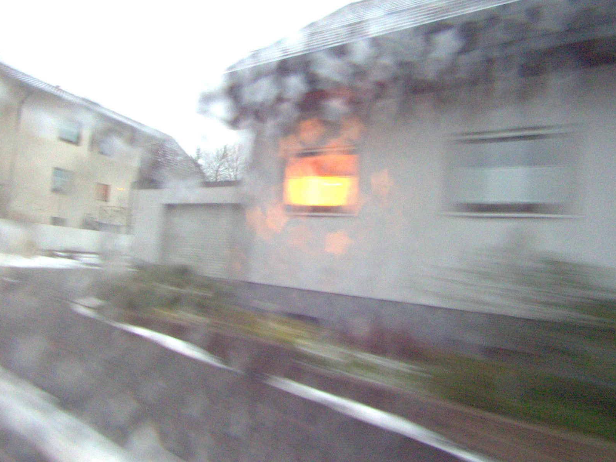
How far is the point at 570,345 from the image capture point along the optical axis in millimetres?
2773

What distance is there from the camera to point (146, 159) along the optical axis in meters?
27.5

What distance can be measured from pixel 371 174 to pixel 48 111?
20747 mm

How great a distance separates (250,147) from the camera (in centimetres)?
665

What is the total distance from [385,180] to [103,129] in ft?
78.2

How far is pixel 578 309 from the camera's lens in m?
2.93

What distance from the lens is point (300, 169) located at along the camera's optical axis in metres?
6.93

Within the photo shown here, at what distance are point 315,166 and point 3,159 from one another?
1962 centimetres

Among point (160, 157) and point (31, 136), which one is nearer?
point (31, 136)

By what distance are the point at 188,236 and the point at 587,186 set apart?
10122mm

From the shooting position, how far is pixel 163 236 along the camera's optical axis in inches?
477

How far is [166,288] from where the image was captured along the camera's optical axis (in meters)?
5.64

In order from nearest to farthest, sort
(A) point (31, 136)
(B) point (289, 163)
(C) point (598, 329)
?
(C) point (598, 329)
(B) point (289, 163)
(A) point (31, 136)

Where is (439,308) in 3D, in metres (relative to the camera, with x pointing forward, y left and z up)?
(5.03, -1.71, -0.98)

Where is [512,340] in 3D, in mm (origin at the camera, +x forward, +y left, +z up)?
(4626, -2427, -1256)

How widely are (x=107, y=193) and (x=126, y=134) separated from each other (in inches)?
161

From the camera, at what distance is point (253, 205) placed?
21.7 ft

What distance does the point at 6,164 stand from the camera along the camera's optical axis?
18.7 m

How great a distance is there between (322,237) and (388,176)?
131cm

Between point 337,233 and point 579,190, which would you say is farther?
point 337,233

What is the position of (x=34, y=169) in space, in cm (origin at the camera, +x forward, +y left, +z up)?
(1893, 1408, 303)

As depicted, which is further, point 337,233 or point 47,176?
point 47,176

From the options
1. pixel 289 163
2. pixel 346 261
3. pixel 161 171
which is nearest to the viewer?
pixel 346 261
